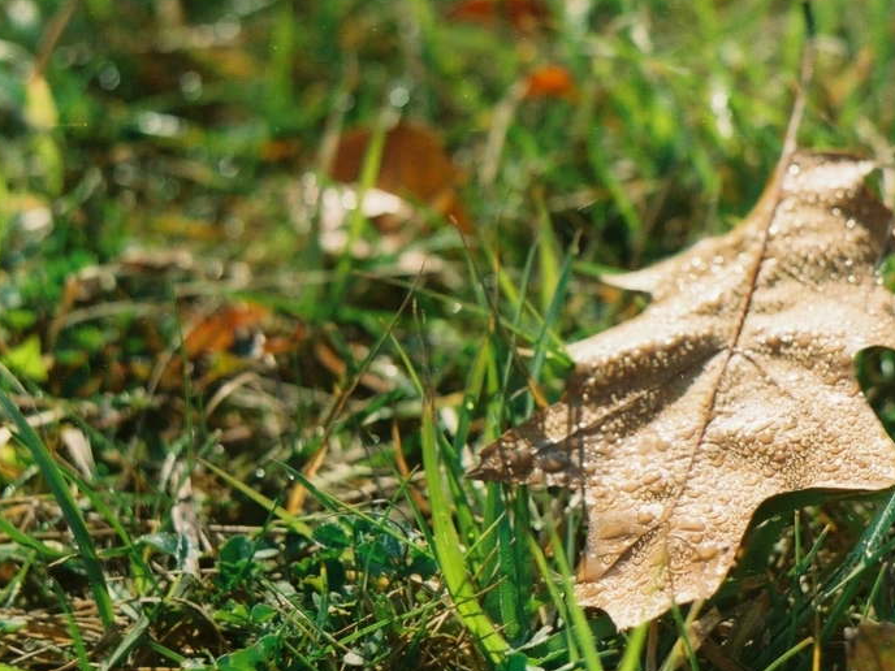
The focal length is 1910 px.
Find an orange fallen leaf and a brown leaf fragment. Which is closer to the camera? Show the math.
Orange fallen leaf: pixel (405, 168), depth ≈ 46.2 cm
Brown leaf fragment: pixel (731, 390), depth ≈ 35.7 cm
Compare the depths: 35.7 < 46.2
Closer to the camera: brown leaf fragment
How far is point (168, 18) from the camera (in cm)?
52.8
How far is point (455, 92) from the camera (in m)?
0.502
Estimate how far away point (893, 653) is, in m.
0.328
